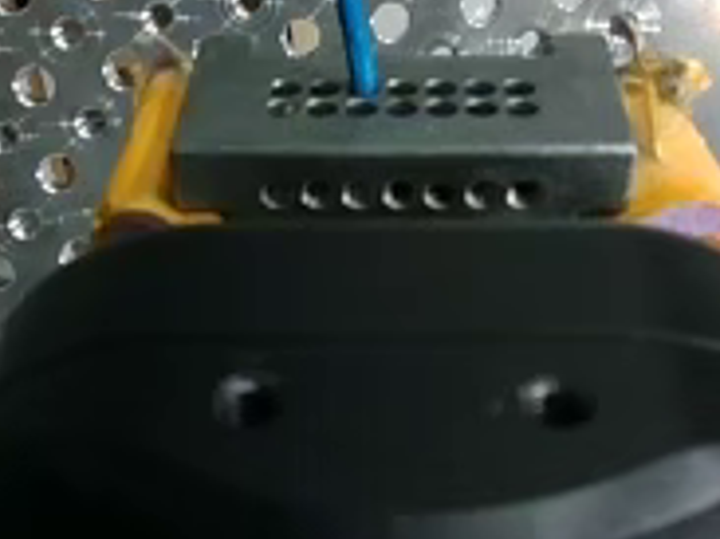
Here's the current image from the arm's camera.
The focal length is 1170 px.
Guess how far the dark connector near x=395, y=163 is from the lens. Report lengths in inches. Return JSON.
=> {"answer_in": 4.6}
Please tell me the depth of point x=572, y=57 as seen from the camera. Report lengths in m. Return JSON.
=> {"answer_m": 0.131}
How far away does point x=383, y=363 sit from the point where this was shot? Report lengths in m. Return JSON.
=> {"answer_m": 0.080}
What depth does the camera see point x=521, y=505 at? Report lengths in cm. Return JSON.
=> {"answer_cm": 7.0}
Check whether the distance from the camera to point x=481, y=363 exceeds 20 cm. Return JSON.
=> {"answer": false}
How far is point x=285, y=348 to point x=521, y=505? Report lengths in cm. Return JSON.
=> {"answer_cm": 2.0}
